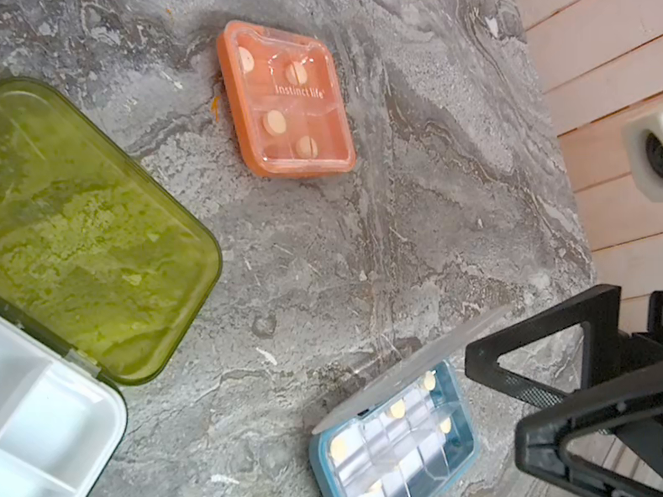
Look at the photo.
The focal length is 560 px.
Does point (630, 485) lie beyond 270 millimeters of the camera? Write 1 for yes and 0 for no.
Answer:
0
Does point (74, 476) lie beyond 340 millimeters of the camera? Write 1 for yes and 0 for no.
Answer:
0
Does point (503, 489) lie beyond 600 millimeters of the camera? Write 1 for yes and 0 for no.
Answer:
0
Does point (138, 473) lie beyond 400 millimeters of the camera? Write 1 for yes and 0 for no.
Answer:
0
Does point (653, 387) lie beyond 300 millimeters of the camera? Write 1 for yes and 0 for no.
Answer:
0
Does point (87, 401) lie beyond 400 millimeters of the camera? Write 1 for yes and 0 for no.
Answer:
0
